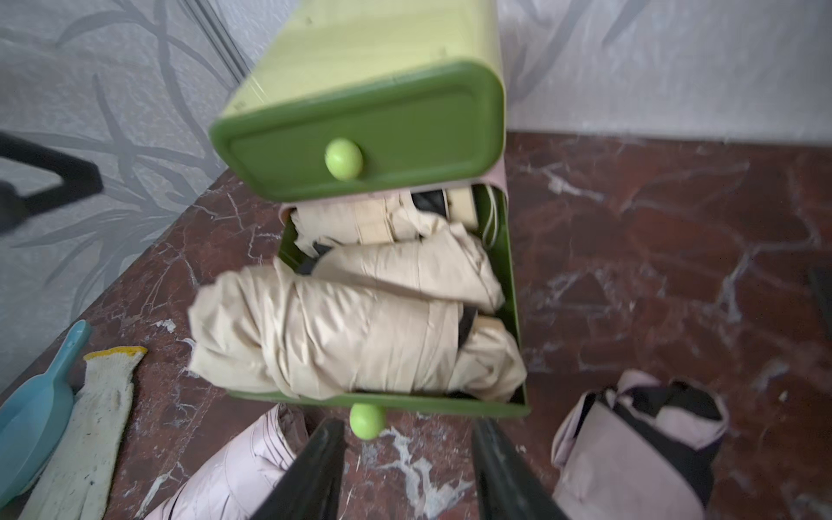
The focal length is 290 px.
camera depth of the round pale green knob at pixel (342, 157) = 18.5 cm
alignment offset from the gripper axis to the round pale green knob at pixel (342, 157) = left: 4.2 cm, up: 6.0 cm
